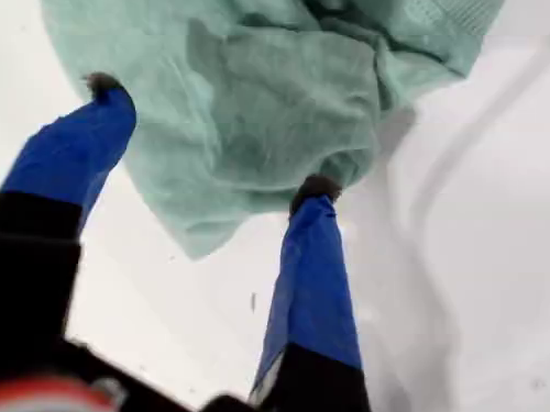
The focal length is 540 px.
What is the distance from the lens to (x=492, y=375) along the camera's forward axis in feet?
0.86

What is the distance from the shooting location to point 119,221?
30.6cm

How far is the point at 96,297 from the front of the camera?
1.114ft

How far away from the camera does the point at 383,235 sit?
24.6 centimetres

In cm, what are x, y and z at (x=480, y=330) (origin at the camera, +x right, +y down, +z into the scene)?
(9.7, 5.9, 25.1)

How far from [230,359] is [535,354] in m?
0.17

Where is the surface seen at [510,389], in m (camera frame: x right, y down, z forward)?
(0.117, 0.091, 0.262)

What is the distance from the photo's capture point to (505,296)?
23.8 centimetres

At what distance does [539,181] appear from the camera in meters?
0.21

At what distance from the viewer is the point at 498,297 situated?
0.24 metres

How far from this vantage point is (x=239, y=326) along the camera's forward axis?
0.31 meters

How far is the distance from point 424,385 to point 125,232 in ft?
0.60

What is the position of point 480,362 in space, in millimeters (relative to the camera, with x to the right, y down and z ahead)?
(101, 77, 260)

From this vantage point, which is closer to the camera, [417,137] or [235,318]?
[417,137]

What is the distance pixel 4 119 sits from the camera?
307 mm

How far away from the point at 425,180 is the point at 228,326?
6.02 inches

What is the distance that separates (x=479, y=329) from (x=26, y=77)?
0.851ft

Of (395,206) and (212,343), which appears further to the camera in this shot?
(212,343)

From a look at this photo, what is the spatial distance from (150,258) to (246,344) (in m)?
0.08

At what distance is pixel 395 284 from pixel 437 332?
3.3 cm

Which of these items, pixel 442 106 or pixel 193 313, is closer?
pixel 442 106
